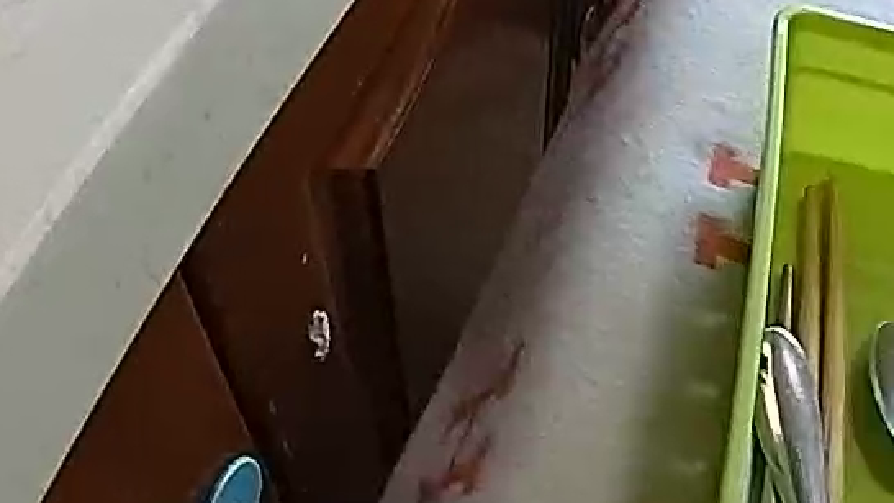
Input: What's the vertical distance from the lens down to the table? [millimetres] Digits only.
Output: 202
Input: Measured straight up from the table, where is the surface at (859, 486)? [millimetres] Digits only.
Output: 0
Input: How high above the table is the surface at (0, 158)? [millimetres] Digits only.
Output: 97
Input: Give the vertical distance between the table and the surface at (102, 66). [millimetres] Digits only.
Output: 97
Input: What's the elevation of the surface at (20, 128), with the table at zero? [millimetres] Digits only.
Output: 97
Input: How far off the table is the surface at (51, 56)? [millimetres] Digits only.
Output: 97
